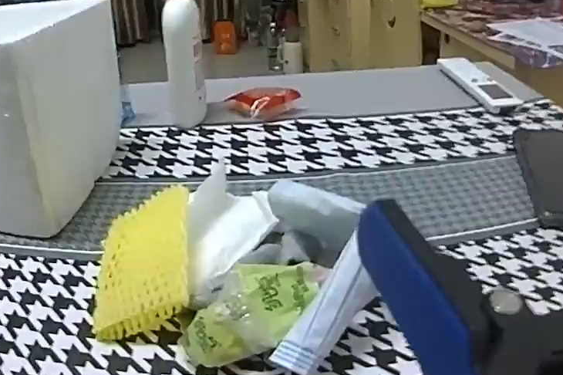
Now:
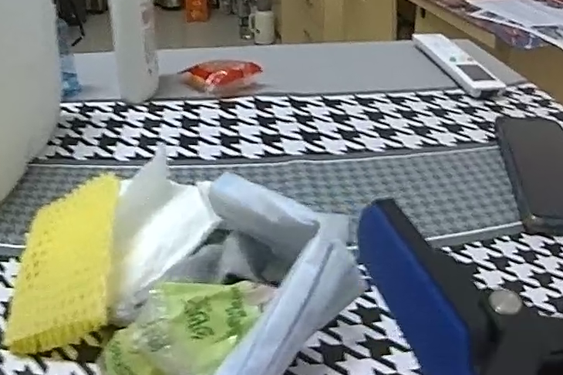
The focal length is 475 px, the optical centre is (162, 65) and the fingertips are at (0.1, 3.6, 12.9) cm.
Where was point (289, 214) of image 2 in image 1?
[341, 206]
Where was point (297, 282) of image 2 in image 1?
[347, 262]
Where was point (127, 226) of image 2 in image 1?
[197, 228]
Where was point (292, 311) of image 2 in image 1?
[345, 284]
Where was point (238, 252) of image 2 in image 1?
[295, 245]
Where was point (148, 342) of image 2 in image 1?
[230, 313]
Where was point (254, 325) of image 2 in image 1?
[314, 298]
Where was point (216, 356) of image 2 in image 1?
[285, 324]
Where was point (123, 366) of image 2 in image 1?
[207, 337]
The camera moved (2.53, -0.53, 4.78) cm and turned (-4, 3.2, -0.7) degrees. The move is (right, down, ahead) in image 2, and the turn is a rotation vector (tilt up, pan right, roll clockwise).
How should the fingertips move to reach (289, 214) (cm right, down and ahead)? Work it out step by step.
Match in image 1: (341, 206)
Lens distortion: too large to triangulate
Depth ≈ 20.0 cm
Right of the camera ≈ 5.7 cm
Down from the camera ≈ 6.6 cm
Offset = (right, down, depth) − fingertips = (5.7, 6.6, 20.0) − (0.1, 3.6, 12.9) = (5.6, 3.0, 7.1) cm
Between the fingers? no
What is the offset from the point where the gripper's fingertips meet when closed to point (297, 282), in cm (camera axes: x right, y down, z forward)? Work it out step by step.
Match in image 1: (347, 262)
Lens distortion: large, but it mostly cancels out here
Corrected for the turn = (347, 262) rotated by (4, -3.2, 0.7) degrees = (311, 223)
Shift in y = 223 − 282 = -59 px
Pixels from centre = 223 − 65 = 158 px
Depth = (focal length × move down − pixels from centre × move ahead) / shift = (475 × (-0.53) − 158 × 4.78) / (-59) = (-251.75 − 755.24) / (-59) = -1006.99 / (-59) = 17.1 cm
Right of the camera ≈ 5.4 cm
Down from the camera ≈ 8.7 cm
Offset = (right, down, depth) − fingertips = (5.4, 8.7, 17.1) − (0.1, 3.6, 12.9) = (5.3, 5.1, 4.2) cm
Between the fingers? no
